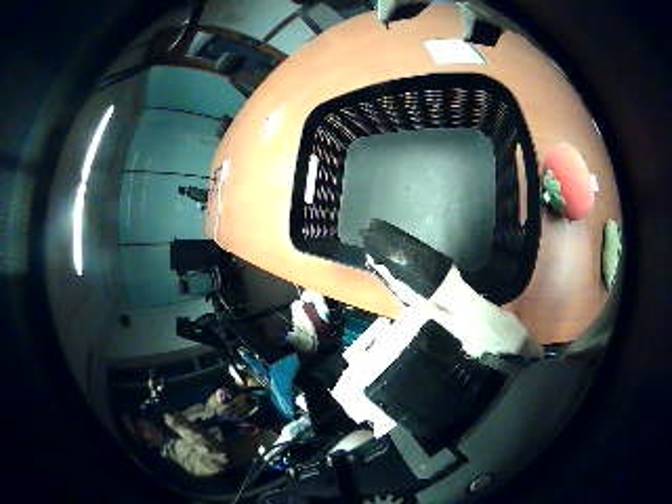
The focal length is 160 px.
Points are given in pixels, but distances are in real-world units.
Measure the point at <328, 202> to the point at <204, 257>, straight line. Roughly 3.56 m.
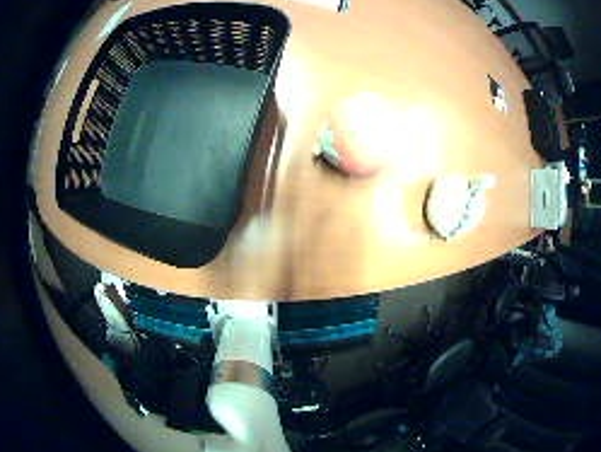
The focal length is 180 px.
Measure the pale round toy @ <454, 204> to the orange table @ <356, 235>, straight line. Roughly 0.20 m.
